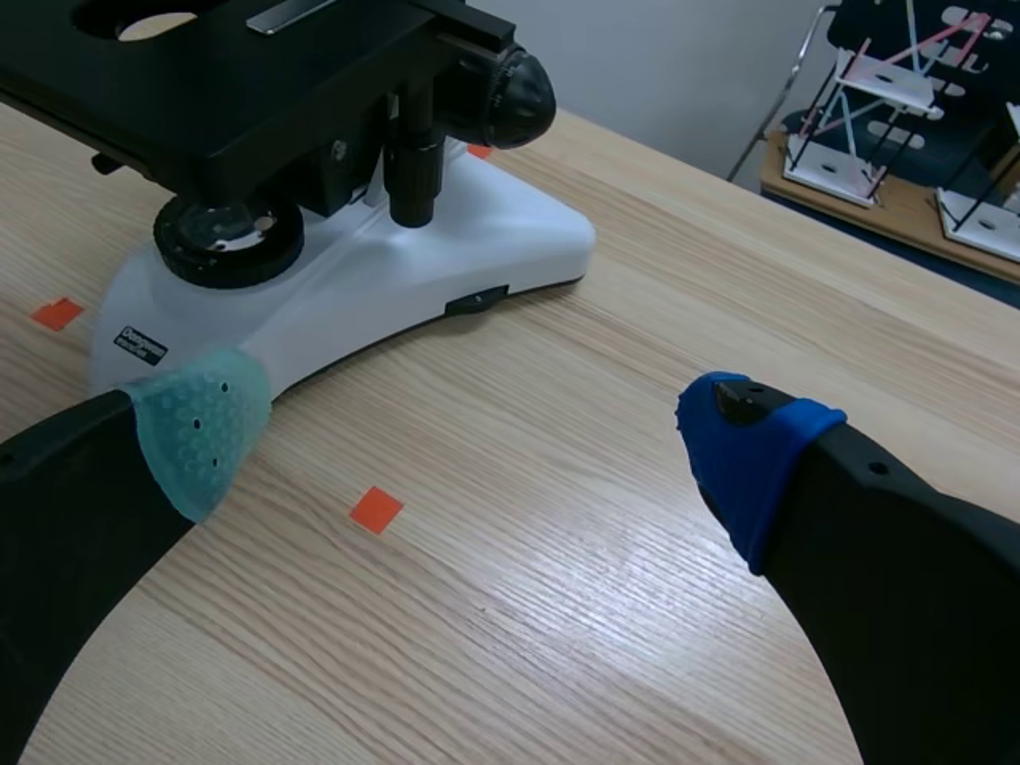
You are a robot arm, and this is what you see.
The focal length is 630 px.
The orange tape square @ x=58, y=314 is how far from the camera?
34 centimeters
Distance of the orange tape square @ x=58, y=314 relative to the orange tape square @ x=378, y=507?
21 centimeters
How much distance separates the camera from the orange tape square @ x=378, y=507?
31 centimeters
